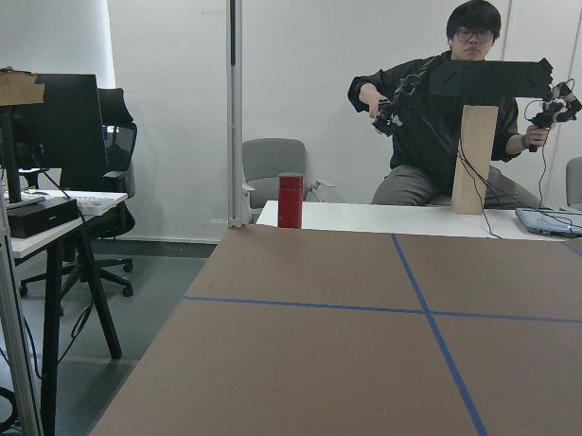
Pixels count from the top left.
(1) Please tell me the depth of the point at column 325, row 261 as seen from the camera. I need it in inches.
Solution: 34.9 in.
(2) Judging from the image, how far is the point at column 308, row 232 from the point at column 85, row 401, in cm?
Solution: 125.2 cm.
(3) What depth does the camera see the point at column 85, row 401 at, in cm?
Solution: 168.8 cm.
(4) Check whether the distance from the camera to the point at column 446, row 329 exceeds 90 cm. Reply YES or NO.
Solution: NO.
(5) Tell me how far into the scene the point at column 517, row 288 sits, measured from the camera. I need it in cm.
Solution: 79.0 cm.
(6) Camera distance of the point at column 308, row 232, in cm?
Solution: 105.5 cm.
